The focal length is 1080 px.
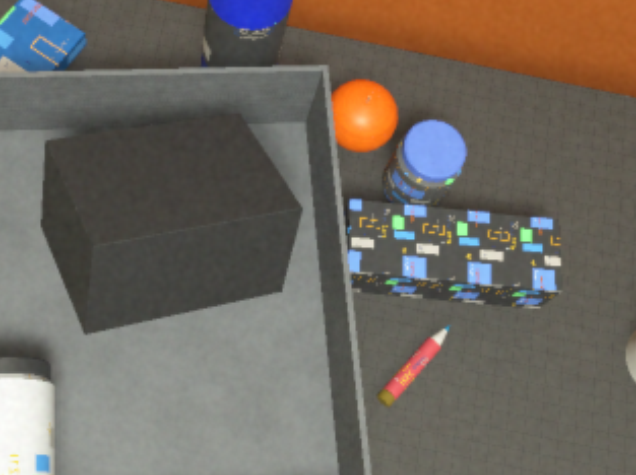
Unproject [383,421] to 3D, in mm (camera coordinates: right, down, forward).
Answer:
(58, 165, 1001)

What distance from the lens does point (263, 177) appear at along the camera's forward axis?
871 mm

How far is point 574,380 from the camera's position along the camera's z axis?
1.040 m

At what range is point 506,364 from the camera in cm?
103.5

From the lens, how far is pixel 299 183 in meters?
1.056

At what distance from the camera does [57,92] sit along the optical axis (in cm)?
95.8

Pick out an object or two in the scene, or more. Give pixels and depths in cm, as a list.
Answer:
- box (29,41): 103.5 cm

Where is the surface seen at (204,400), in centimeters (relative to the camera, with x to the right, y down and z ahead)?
(-10.3, 14.6, 97.9)

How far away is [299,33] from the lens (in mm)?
1111

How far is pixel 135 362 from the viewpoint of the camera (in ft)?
3.216

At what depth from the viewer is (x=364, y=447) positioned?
871mm
